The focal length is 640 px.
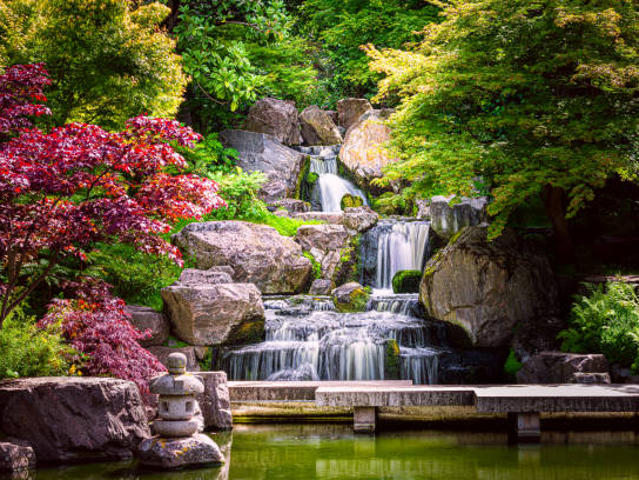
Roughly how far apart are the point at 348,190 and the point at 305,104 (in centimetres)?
776

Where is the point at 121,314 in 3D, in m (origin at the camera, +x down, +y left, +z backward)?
(1.06, 2.80, -9.06)

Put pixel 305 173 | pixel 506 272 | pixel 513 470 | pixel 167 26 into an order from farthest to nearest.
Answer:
1. pixel 305 173
2. pixel 167 26
3. pixel 506 272
4. pixel 513 470

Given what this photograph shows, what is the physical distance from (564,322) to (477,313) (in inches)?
61.2

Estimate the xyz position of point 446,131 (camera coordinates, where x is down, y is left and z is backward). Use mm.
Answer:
(-2061, -2415, -12280)

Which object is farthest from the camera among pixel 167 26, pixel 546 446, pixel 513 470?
pixel 167 26

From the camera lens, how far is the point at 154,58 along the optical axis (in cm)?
1201

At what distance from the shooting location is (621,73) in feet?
31.9

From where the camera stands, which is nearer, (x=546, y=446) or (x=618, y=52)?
(x=546, y=446)

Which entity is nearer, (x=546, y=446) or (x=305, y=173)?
(x=546, y=446)

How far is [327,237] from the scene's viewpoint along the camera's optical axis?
1642 cm

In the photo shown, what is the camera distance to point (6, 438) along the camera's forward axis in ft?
22.1

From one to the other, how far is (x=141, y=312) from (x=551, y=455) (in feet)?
23.6

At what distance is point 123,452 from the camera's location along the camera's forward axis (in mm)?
7013

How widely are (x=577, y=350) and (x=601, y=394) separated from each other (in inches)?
117

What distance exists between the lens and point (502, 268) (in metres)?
12.3

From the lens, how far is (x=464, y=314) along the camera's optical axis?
1220cm

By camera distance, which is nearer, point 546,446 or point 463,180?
point 546,446

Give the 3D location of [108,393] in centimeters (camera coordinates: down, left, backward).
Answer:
(166, 229, -694)

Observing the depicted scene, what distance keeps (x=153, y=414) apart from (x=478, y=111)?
29.0 feet

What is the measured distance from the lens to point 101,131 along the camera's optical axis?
6.94m

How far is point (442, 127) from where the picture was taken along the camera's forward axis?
1228 centimetres

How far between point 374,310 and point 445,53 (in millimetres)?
5288
